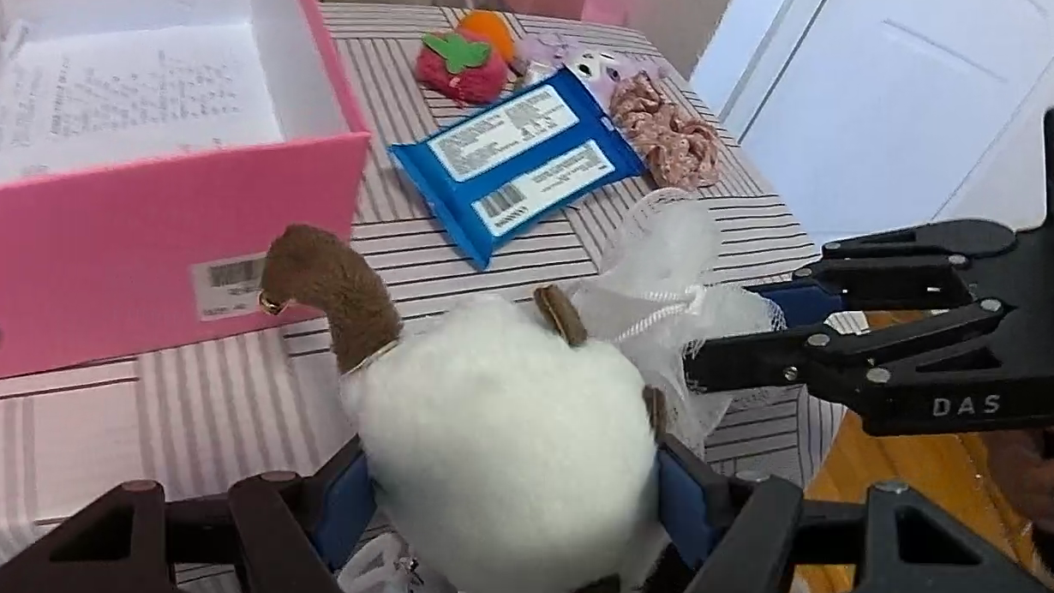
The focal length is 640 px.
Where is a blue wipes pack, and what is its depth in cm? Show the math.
Location: (515, 166)
Edge pixels: (486, 108), (552, 215)
Size in pixels = √((552 - 486)² + (215 - 108)²) = 126 px
Actual size ≈ 7.4 cm
Depth = focal length × actual size / size in pixels = 640 × 7.4 / 126 = 37.6 cm
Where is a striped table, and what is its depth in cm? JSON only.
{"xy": [74, 419], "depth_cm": 22.4}
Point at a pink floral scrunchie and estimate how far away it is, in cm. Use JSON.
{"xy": [669, 140], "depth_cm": 43.4}
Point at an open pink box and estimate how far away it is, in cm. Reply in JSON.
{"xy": [99, 213], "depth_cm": 18.5}
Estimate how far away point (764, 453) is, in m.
0.320
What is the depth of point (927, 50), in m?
0.849
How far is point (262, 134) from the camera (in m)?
0.357
